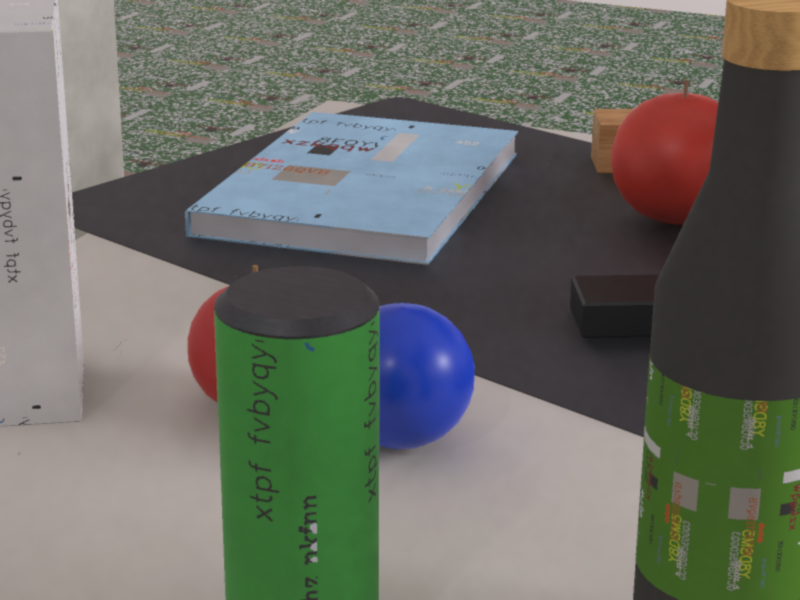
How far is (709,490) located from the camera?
0.523 meters

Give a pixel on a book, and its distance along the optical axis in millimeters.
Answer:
(357, 187), 997 millimeters

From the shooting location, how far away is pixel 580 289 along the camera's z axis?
842mm

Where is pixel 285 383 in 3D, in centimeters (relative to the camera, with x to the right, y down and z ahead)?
(-3.6, 2.6, 51.9)

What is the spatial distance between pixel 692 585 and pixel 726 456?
49 mm

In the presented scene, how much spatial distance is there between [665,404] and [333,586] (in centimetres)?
12.5

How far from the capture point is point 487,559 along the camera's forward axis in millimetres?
641

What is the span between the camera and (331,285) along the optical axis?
541 millimetres

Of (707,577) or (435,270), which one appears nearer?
(707,577)

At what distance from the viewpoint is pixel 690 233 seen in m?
0.513

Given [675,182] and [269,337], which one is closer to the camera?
[269,337]

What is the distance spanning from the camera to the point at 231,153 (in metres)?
1.111

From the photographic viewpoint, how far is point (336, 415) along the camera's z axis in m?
0.527

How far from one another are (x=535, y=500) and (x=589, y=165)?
44.8 cm

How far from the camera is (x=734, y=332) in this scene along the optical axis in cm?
50.1

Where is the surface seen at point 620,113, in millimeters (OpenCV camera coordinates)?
(143, -121, 1084)

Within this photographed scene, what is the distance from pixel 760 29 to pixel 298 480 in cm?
19.9

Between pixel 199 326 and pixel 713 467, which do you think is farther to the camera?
pixel 199 326
